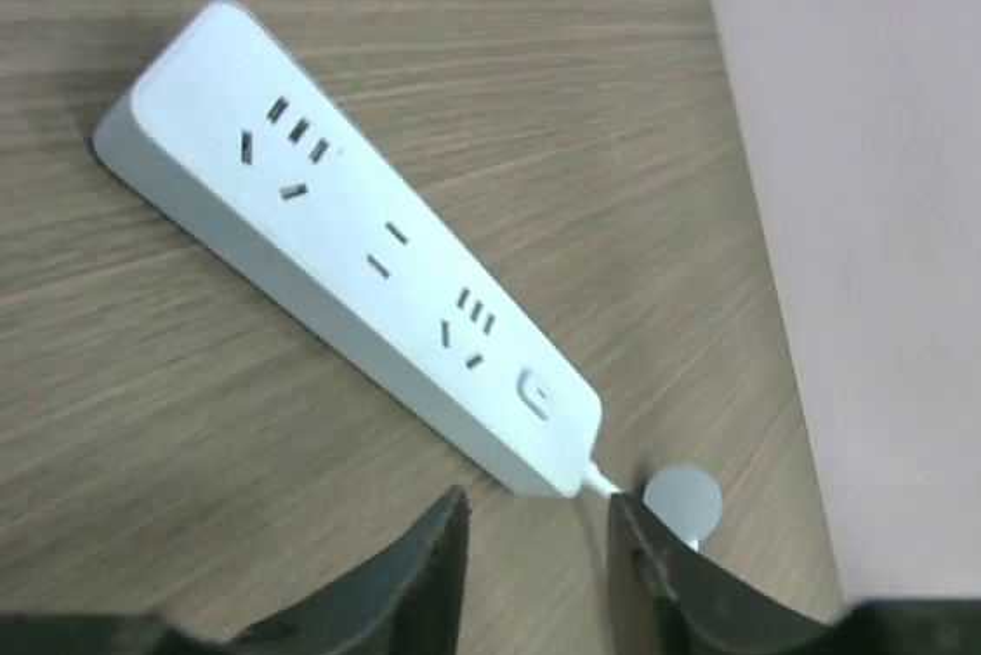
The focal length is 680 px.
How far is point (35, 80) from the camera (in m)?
0.148
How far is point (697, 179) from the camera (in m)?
0.407
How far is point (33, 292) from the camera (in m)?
0.145
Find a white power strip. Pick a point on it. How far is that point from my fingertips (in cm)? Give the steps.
Where the fingertips would meet: pixel (541, 502), depth ~ 14.9 cm
White power strip: pixel (226, 136), depth ~ 15.3 cm
Ahead = object depth - fingertip depth = 15.3 - 14.9 = 0.4 cm
Right of the fingertips ~ -7.1 cm
Down from the fingertips ~ -8.2 cm
Distance = sqrt(ahead**2 + right**2 + down**2) = sqrt(0.4**2 + (-7.1)**2 + (-8.2)**2) = 10.9 cm
